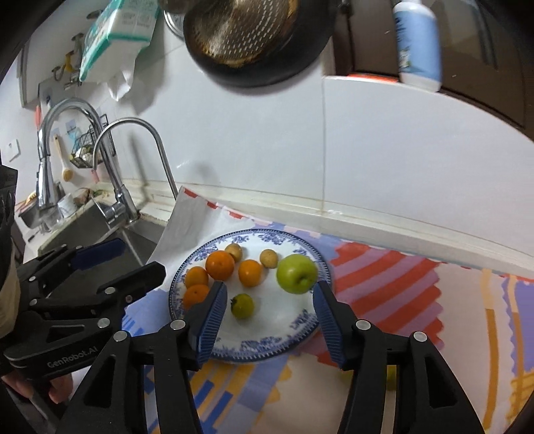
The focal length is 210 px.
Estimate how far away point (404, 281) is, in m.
0.242
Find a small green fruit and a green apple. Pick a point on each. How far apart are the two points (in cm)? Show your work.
Small green fruit: pixel (243, 304), depth ≈ 22.2 cm
Green apple: pixel (296, 274), depth ≈ 23.1 cm
Gap across the image ≈ 7.0 cm
Depth gap = 23.1 − 22.2 = 0.9 cm
Distance = √(gap across the image² + depth gap²) = √(7.0² + 0.9²) = 7.1 cm
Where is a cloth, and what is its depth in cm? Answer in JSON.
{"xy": [401, 300], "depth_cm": 21.9}
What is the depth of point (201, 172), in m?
0.395
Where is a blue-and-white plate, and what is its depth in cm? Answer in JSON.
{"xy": [267, 344], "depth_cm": 19.4}
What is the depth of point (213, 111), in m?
0.296
